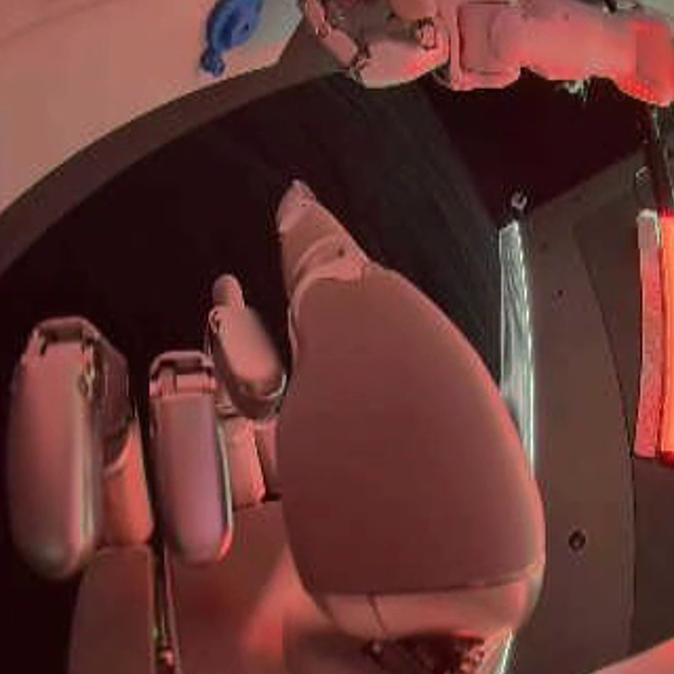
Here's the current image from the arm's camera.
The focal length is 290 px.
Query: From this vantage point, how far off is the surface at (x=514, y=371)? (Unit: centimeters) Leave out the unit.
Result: 203.4
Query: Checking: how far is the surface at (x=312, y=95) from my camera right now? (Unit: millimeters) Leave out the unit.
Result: 551
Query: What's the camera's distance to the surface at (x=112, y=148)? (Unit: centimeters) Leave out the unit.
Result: 21.6
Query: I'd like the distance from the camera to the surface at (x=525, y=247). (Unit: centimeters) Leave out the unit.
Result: 248.0
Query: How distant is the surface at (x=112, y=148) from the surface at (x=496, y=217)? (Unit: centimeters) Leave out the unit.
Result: 342.5
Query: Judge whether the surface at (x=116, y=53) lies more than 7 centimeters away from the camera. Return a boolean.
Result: true
